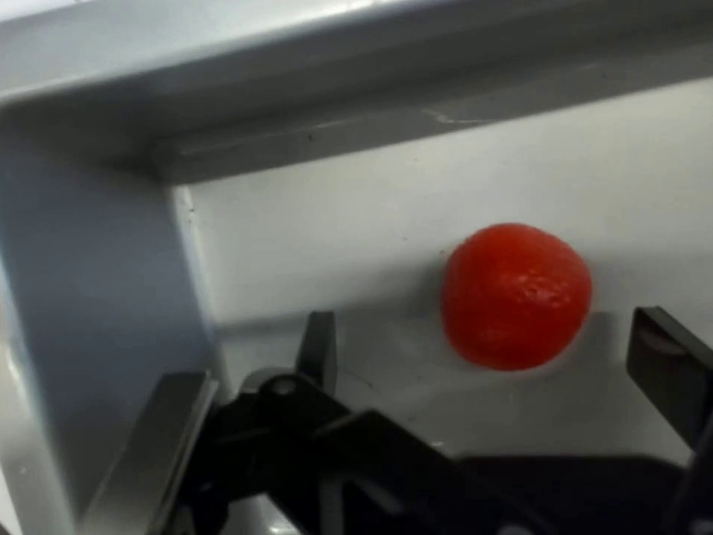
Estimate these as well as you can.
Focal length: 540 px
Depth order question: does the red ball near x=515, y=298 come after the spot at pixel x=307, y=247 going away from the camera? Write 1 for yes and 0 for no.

0

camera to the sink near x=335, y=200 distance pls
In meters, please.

Depth: 0.18 m.

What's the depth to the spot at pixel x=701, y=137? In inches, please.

Estimated at 6 in.

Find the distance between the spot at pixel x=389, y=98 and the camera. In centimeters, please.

17 cm.

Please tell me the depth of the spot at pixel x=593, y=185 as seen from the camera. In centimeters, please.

Around 16 cm.

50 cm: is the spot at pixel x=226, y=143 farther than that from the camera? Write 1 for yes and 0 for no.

0

